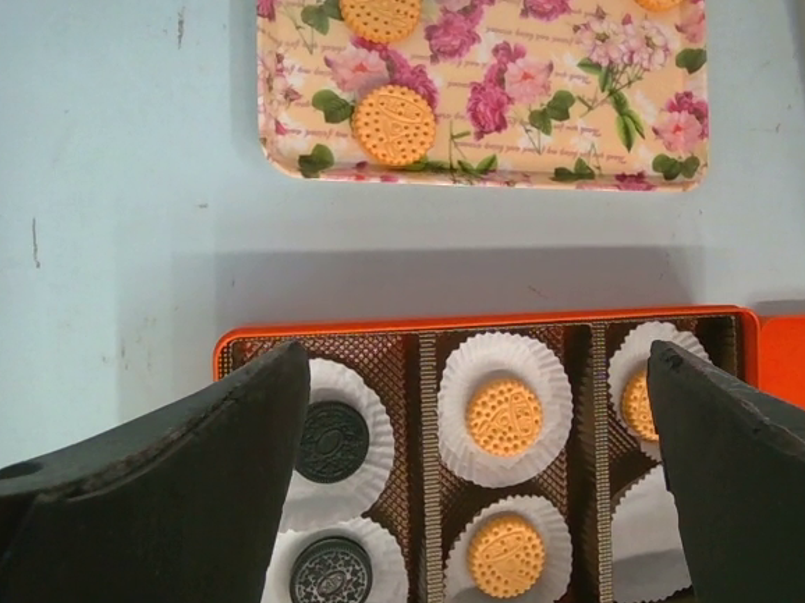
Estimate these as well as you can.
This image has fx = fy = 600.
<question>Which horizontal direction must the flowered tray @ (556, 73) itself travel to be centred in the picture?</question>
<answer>left</answer>
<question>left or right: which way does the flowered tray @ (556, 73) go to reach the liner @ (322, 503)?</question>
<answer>left</answer>
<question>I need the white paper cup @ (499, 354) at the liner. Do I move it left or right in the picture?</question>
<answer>left</answer>
